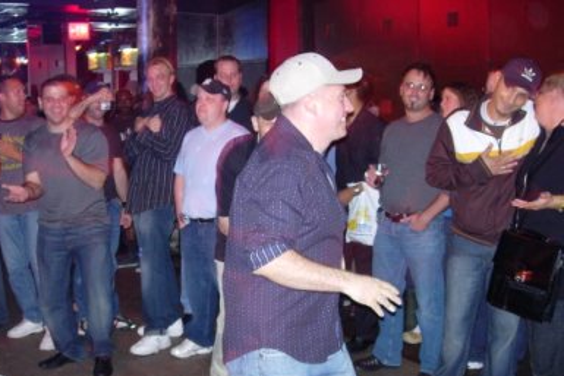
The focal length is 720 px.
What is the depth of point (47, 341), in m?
4.72
